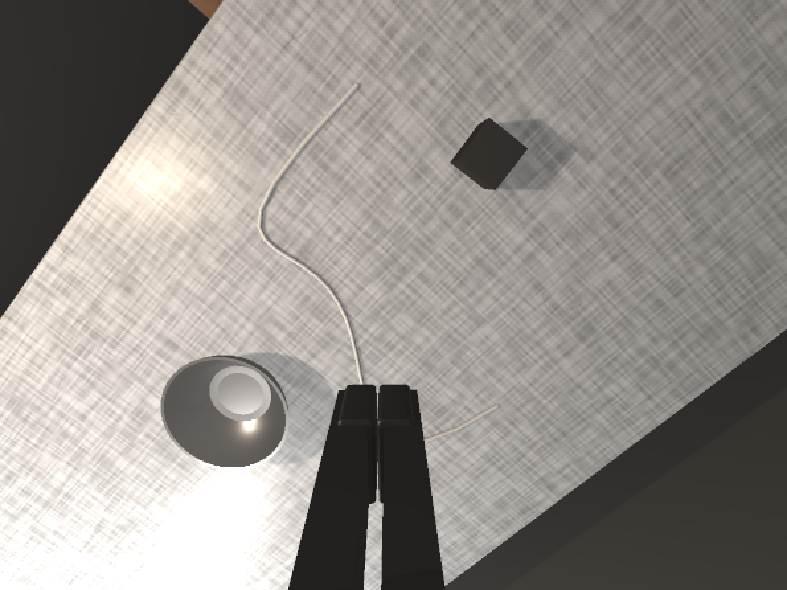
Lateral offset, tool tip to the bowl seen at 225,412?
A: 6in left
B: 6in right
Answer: A
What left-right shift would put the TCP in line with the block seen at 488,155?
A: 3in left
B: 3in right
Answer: B
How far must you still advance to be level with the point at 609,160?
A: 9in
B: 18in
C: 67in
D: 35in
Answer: A
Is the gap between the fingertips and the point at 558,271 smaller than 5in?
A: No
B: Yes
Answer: A
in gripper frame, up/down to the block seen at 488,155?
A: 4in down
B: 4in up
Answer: B
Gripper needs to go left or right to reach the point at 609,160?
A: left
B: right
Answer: B
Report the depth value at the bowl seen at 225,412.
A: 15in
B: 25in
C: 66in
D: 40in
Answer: A
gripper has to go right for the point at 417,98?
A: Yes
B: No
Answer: A
